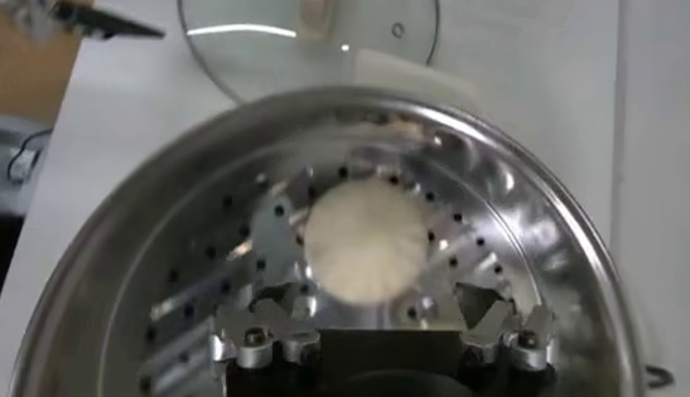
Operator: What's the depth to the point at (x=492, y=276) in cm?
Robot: 27.7
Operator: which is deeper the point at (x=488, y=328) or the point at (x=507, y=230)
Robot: point at (x=507, y=230)
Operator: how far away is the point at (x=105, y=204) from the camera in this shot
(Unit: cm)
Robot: 18.5
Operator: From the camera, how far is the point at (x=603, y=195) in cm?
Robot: 46.4
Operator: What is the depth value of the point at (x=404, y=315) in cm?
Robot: 26.7
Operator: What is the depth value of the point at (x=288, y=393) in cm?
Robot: 12.9
